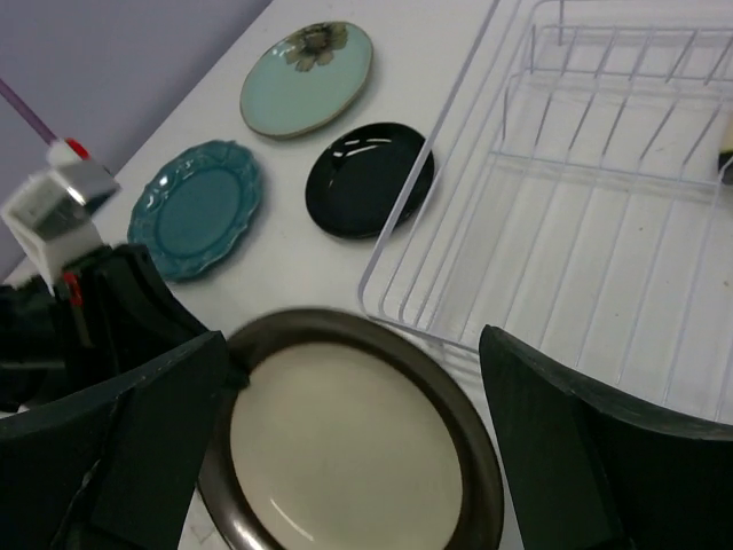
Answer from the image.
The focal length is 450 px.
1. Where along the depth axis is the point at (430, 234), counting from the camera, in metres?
0.454
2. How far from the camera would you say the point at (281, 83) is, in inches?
24.9
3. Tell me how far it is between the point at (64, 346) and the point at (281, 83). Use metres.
0.481
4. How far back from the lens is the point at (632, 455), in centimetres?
6.3
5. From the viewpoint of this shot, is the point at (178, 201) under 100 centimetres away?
Yes
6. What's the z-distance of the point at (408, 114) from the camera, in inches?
20.9
